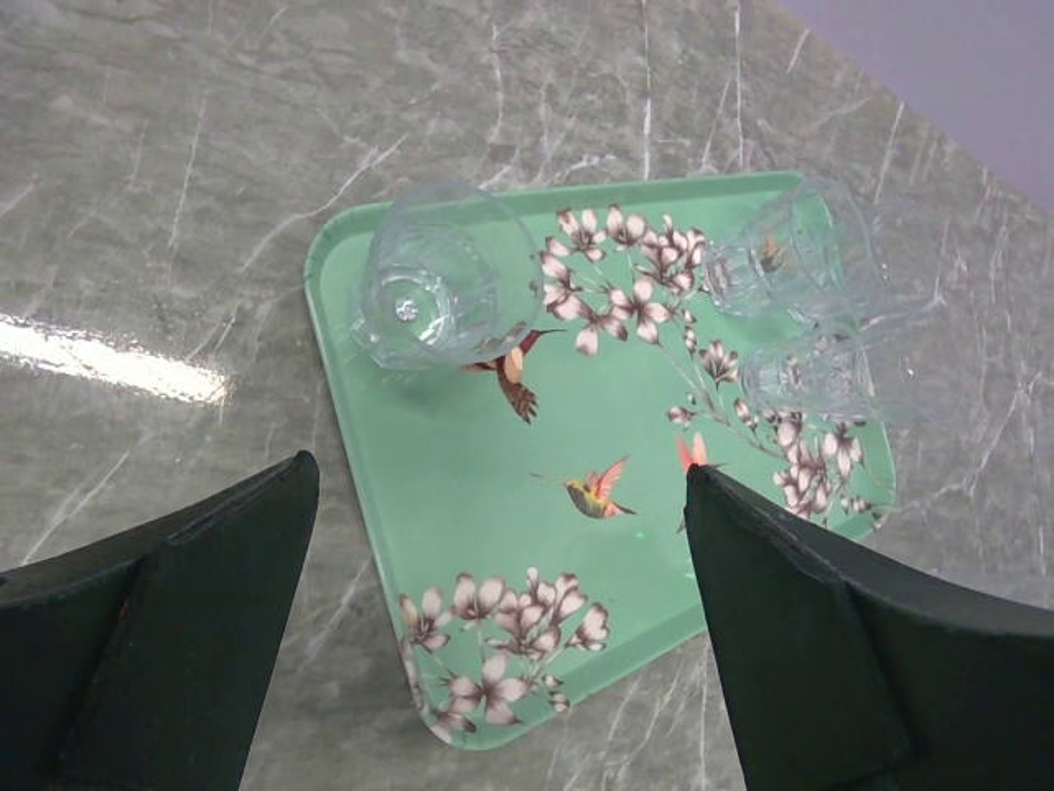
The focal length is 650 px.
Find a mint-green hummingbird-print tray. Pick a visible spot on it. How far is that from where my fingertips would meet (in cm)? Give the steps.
Where the fingertips would meet: at (499, 476), depth ≈ 14.9 cm
Mint-green hummingbird-print tray: at (529, 542), depth ≈ 39.2 cm
Ahead = object depth - fingertip depth = 39.2 - 14.9 = 24.3 cm
Right of the fingertips ≈ 0.9 cm
Down from the fingertips ≈ 6.9 cm
Total distance = √(ahead² + right² + down²) = √(24.3² + 0.9² + 6.9²) = 25.3 cm
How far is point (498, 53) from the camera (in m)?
0.426
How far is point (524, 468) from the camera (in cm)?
39.6
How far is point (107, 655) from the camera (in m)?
0.077
